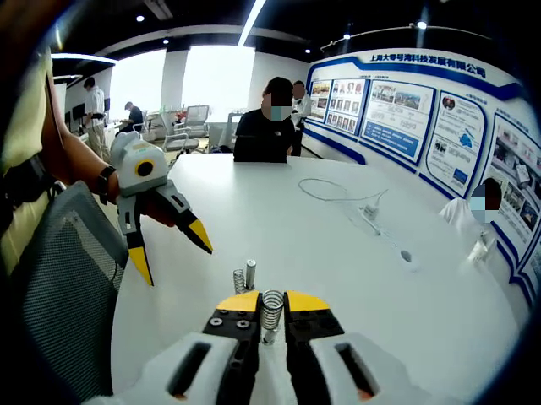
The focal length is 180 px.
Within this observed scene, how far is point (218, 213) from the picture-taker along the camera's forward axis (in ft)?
1.28

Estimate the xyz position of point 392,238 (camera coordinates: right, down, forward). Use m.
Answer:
(0.321, 0.080, 0.399)

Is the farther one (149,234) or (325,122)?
(325,122)

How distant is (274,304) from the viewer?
110mm

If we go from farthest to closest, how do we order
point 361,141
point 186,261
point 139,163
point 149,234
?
point 361,141
point 149,234
point 186,261
point 139,163

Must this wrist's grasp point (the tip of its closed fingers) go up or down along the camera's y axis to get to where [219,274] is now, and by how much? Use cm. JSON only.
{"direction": "down", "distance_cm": 4.1}

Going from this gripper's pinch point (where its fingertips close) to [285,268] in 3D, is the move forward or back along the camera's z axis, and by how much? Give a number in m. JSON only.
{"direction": "forward", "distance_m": 0.161}

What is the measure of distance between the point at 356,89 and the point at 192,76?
3.65m

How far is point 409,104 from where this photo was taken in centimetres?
146.2

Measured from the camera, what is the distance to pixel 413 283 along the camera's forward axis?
267mm

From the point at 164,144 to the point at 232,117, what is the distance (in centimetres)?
133.5

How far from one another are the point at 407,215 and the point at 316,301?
64.5 cm

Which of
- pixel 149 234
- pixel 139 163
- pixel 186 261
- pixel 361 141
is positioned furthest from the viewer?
pixel 361 141

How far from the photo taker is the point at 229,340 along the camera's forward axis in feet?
0.17

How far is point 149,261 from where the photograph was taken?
0.792ft

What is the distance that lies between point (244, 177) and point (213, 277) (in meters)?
0.39

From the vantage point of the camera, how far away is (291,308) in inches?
3.30

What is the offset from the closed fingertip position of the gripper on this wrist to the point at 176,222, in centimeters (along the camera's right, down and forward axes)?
(-13.9, -4.3, 9.7)

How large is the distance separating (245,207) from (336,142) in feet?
10.75

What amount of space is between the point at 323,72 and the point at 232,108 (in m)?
2.38

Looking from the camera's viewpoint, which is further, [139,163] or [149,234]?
[149,234]

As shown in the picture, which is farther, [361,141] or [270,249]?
[361,141]

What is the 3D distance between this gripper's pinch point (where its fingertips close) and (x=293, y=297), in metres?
0.03

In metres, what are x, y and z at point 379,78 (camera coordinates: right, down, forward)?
(1.600, -1.958, 1.778)

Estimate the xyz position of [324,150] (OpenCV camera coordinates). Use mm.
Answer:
(1088, -1253, 3582)

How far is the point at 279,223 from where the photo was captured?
1.289ft

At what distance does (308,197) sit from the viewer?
1.685 ft
